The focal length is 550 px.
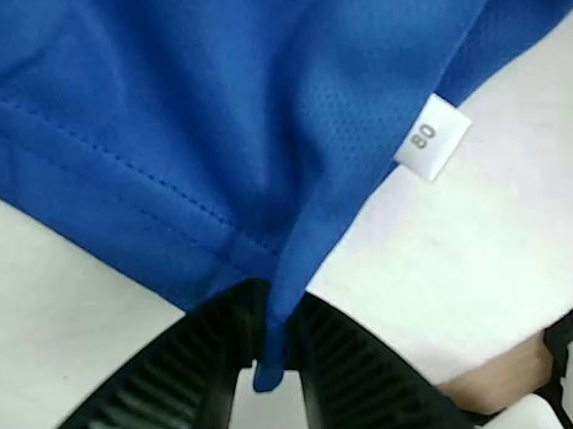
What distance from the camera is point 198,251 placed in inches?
5.41

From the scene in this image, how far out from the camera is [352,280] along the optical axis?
149 mm

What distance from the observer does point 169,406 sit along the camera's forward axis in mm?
90

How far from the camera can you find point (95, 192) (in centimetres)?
13.0

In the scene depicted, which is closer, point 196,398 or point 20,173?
point 196,398

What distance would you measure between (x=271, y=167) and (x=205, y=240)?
0.025 metres

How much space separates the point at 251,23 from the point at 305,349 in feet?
0.221

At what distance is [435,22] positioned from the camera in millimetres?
108

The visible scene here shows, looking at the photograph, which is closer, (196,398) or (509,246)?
(196,398)

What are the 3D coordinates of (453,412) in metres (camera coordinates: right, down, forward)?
(0.027, 0.032, 0.088)

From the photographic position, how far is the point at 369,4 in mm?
109

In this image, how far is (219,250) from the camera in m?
0.137

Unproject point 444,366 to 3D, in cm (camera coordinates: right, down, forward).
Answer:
(4.7, 4.6, 16.5)

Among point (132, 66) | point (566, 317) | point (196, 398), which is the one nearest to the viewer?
point (196, 398)

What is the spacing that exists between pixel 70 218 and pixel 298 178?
54mm

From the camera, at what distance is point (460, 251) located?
147 mm

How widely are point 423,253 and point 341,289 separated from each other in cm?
2.4

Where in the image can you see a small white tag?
(434, 135)
